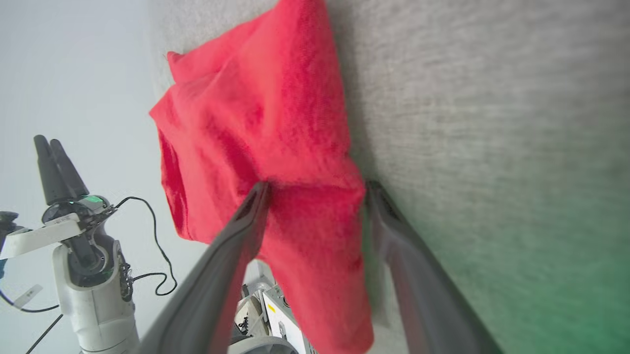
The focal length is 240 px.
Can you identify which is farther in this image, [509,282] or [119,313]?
[119,313]

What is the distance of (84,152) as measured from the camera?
23.27 inches

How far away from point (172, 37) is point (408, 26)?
0.947ft

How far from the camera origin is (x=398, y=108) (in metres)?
0.073

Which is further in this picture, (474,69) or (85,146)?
(85,146)

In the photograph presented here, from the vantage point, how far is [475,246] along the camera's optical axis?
6.8cm

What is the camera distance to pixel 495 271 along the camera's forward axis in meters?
0.066

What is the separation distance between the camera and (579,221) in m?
0.048

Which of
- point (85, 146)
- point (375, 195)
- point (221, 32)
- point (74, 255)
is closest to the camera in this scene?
point (375, 195)

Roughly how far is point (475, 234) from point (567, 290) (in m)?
0.023

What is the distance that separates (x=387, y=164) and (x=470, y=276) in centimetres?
4.3

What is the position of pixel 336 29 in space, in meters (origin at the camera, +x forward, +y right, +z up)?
(0.082, 0.008, 0.050)

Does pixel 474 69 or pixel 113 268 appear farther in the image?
pixel 113 268

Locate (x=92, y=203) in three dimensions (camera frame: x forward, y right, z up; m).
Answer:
(0.288, -0.273, -0.037)

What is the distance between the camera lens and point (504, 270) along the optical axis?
0.064m

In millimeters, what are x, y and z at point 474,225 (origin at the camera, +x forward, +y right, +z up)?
(67, 45, -15)

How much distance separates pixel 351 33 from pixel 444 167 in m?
0.052

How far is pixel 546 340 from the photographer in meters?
0.061

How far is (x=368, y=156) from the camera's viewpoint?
8.9 centimetres

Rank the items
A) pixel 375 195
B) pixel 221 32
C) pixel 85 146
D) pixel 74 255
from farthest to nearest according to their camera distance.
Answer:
pixel 85 146, pixel 74 255, pixel 221 32, pixel 375 195

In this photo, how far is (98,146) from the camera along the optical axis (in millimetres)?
602

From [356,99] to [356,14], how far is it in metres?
0.026
